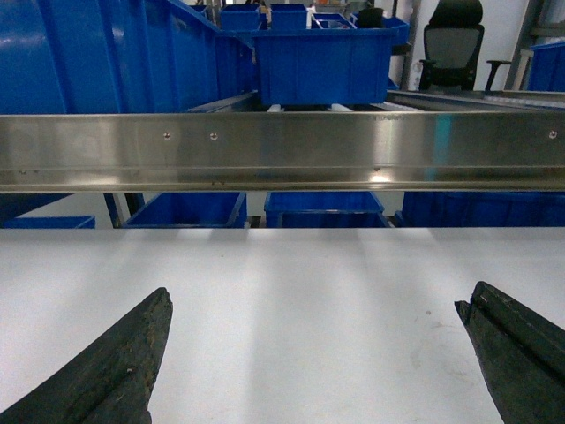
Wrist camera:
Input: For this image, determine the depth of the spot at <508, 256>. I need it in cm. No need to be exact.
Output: 49
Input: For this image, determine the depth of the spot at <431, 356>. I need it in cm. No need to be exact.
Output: 34
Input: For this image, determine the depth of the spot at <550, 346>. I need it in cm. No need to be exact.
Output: 7
